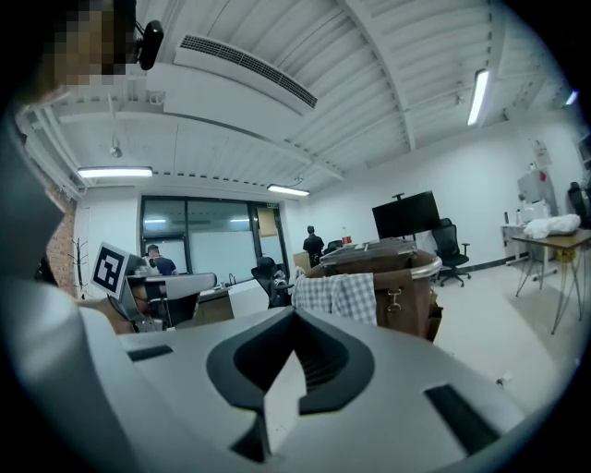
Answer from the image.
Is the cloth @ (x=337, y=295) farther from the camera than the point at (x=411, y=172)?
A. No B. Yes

A. No

